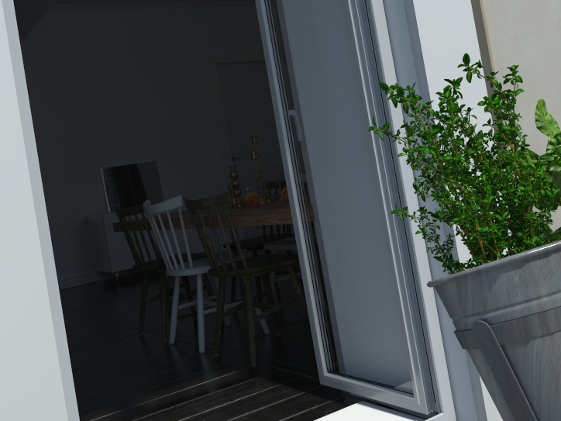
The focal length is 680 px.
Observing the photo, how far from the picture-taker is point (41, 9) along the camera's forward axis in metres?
5.93

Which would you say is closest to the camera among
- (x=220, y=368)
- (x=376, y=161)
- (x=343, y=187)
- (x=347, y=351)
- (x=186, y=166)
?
(x=376, y=161)

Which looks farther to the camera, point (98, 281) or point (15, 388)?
point (98, 281)

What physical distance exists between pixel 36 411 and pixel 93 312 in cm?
426

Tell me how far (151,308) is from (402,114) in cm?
358

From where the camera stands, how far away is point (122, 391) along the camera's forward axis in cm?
319

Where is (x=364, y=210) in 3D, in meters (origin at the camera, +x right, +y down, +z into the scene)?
(1.96, -0.01, 16.21)

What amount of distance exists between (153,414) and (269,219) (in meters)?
0.94

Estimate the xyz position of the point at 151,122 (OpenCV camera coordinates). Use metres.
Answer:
(-1.53, -1.04, 7.99)

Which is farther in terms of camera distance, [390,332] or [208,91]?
[390,332]

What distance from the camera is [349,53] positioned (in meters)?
16.5

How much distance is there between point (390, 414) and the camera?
237 centimetres

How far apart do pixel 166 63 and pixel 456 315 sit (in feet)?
25.7

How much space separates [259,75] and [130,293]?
3879mm

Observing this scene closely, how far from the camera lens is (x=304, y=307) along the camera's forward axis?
3494 millimetres

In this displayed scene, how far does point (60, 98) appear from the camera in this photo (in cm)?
738

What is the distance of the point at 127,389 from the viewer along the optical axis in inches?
126

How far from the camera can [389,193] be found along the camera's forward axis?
220 cm

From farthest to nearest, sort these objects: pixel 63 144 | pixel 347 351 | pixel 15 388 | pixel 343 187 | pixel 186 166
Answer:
1. pixel 343 187
2. pixel 347 351
3. pixel 186 166
4. pixel 63 144
5. pixel 15 388

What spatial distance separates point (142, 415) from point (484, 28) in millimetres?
1949

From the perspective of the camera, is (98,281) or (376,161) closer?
(376,161)

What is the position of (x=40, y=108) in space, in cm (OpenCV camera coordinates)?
(-263, -112, 726)

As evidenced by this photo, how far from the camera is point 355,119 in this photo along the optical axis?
1648 cm
